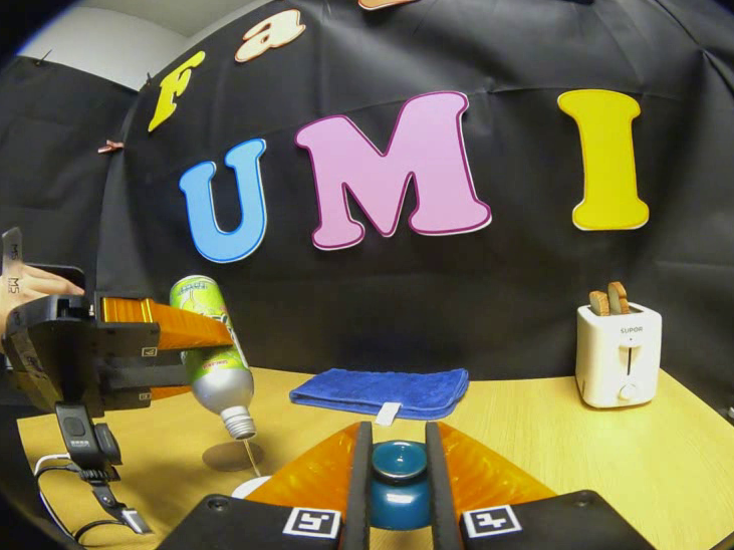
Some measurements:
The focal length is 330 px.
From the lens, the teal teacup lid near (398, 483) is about 9 centimeters away.
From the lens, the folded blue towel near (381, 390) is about 63 centimeters away.
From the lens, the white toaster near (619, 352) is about 34 centimeters away.
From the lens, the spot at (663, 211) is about 39 centimeters away.
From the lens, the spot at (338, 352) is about 77 centimeters away.
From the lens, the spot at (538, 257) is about 54 centimeters away.
